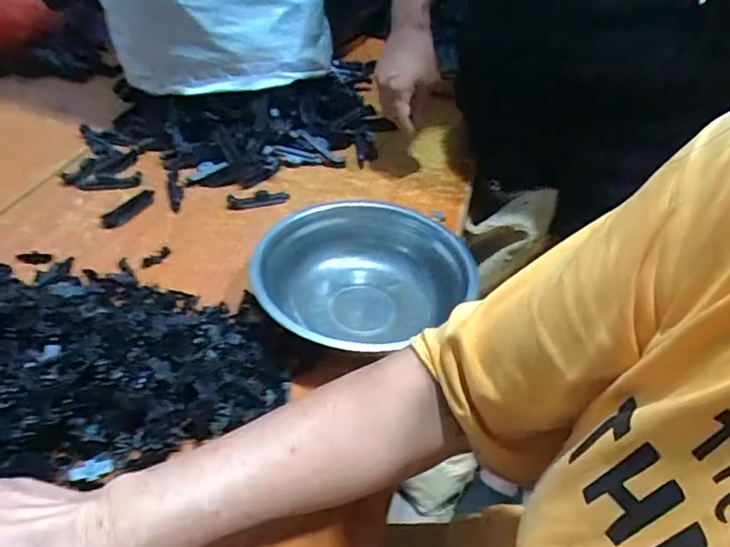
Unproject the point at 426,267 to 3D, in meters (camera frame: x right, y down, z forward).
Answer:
(0.063, -0.006, 0.573)

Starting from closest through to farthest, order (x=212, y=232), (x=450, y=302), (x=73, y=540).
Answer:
1. (x=73, y=540)
2. (x=450, y=302)
3. (x=212, y=232)

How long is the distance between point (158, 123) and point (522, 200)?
19.74 inches

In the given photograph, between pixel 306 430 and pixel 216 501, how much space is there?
0.204ft

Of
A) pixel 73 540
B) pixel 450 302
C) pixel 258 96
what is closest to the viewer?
pixel 73 540

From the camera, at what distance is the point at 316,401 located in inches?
13.84

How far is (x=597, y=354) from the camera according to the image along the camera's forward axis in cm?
26.6

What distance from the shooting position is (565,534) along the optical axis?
26.6 centimetres

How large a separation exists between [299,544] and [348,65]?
80.2cm

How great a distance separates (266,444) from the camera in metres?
0.33

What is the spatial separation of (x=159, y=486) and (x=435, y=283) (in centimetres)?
33.7

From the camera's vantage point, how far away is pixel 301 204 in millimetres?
703

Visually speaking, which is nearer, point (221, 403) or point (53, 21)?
point (221, 403)

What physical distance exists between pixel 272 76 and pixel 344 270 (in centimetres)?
30.7

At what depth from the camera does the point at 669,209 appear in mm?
244

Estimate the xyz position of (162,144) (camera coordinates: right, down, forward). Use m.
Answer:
(-0.271, -0.172, 0.746)

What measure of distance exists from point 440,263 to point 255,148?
31.3 cm

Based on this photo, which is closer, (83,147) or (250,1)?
(250,1)

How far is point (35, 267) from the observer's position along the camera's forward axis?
22.41 inches

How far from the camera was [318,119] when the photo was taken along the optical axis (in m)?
0.80

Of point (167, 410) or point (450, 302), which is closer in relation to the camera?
point (167, 410)

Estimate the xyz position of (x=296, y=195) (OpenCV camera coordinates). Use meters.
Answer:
(-0.087, -0.100, 0.710)

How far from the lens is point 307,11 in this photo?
75.4 centimetres
